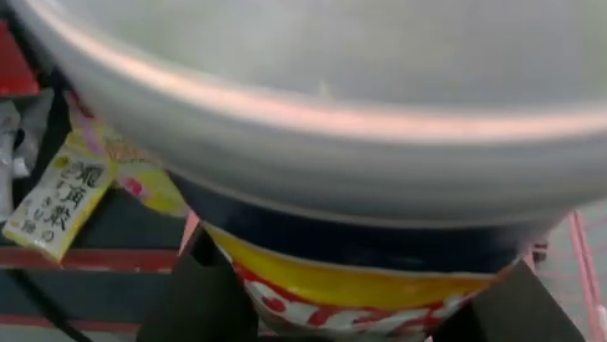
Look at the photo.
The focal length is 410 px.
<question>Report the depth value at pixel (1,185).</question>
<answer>644 millimetres.</answer>
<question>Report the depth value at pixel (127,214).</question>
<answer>629 millimetres.</answer>
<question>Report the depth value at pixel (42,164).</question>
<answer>696 millimetres.</answer>
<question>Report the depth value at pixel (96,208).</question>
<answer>631 millimetres.</answer>
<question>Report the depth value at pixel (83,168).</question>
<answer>659 millimetres.</answer>
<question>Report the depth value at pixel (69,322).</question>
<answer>965 millimetres.</answer>
